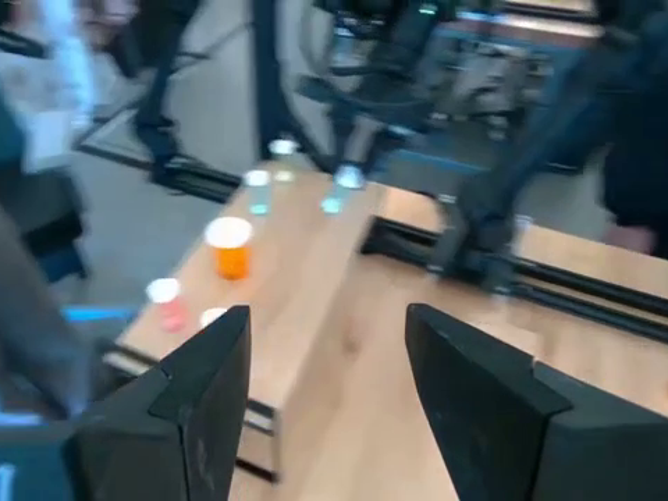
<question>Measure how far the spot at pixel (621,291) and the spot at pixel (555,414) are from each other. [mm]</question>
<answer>808 mm</answer>
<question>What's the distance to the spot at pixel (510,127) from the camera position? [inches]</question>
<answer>93.0 in</answer>
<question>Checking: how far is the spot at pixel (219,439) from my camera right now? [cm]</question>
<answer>7.3 cm</answer>
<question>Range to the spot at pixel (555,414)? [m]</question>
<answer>0.061 m</answer>
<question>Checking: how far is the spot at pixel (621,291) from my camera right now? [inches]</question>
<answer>29.5 in</answer>
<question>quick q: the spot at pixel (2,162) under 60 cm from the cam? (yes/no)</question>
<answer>no</answer>
